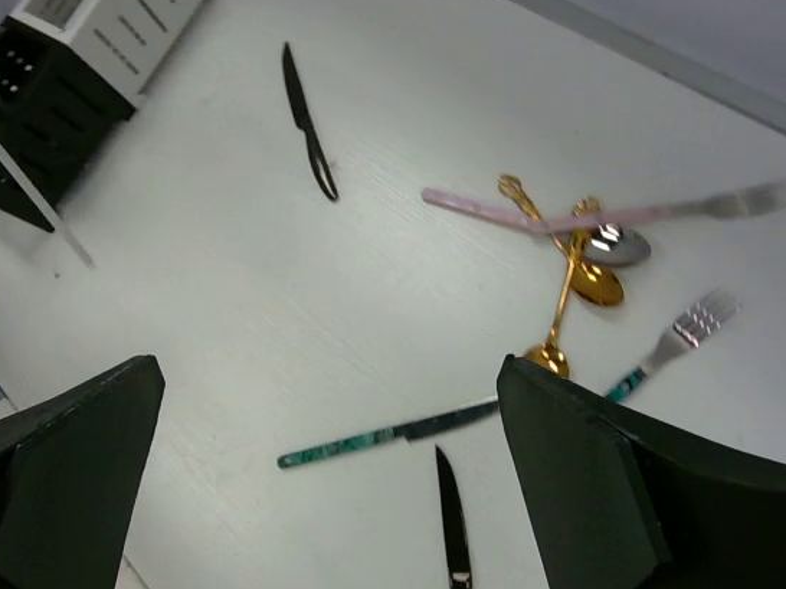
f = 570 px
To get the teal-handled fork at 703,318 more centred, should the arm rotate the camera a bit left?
No.
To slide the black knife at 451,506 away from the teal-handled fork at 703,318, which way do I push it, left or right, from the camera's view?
Left.
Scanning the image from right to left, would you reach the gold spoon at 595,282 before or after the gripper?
Before.
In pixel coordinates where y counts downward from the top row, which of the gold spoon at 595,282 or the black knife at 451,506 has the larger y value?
The black knife.
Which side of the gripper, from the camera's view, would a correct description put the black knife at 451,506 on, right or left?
Right.
